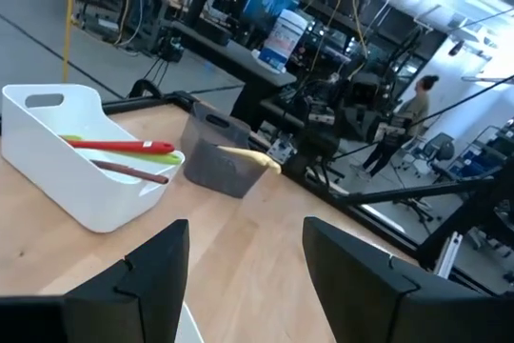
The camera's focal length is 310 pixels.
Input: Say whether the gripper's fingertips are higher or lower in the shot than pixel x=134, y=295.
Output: higher
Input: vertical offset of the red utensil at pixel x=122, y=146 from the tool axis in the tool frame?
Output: 0.039 m down
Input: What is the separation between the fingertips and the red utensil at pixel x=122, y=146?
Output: 0.292 m
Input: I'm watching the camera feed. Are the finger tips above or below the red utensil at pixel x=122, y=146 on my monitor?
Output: below
